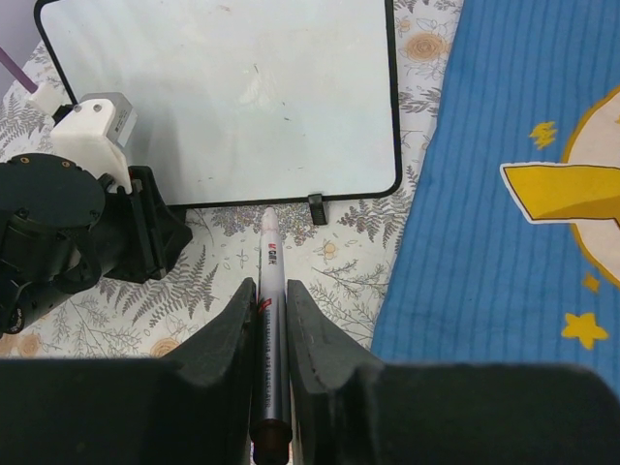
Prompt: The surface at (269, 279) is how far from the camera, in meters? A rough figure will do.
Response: about 0.14 meters

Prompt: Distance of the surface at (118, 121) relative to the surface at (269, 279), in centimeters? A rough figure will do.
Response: about 23 centimeters

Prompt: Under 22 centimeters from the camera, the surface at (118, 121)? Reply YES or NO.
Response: NO

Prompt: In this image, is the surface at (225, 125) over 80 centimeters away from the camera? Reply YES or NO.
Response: NO

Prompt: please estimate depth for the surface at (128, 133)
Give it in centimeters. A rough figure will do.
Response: about 32 centimeters

